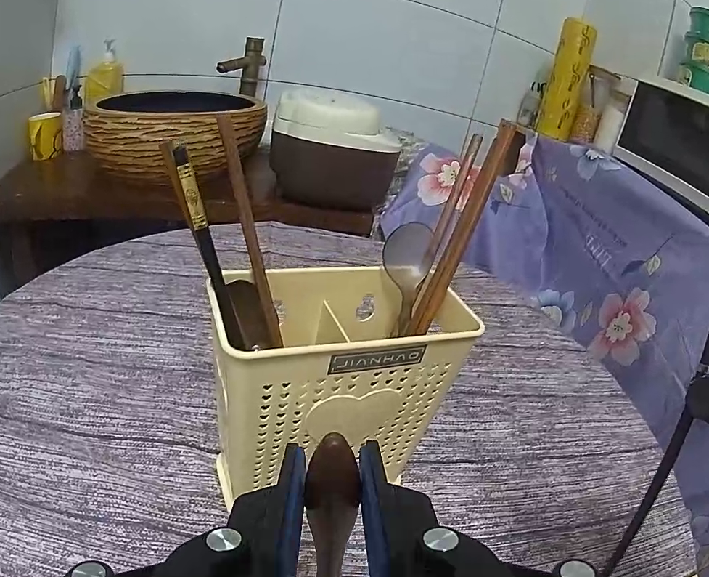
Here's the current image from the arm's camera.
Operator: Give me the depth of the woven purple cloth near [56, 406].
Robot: roughly 11.7 inches
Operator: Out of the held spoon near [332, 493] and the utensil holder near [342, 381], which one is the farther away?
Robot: the utensil holder
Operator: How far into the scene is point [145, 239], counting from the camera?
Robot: roughly 22.2 inches
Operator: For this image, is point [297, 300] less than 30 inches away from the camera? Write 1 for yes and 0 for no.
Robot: 1
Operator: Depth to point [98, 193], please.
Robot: roughly 27.4 inches
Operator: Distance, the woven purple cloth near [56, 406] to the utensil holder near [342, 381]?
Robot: roughly 10.2 inches
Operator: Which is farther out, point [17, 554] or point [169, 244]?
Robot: point [169, 244]
